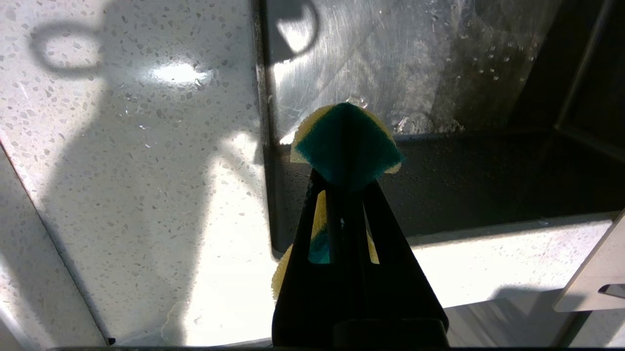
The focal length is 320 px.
Operator: How far is the surface at [23, 306] from me, looking through this camera? I need it in millimetres.
Robot: 202 mm
Operator: the depth at the surface at [254, 124]? I need it in millimetres.
Robot: 213 mm
Operator: depth of the surface at [124, 188]
I need it in millimetres.
Robot: 219 mm
Operator: Depth-wise, the surface at [392, 182] or the surface at [99, 35]: which comes first?
Robot: the surface at [99, 35]
Operator: What distance separates the surface at [507, 68] from the surface at [23, 306]? I need it in millimetres.
Robot: 584 mm
Operator: Estimate depth: the surface at [507, 68]. I need it in millimetres.
Robot: 456 mm
Operator: Tell me the distance from the viewpoint to the surface at [470, 35]. I need it in millimetres.
Robot: 429 mm
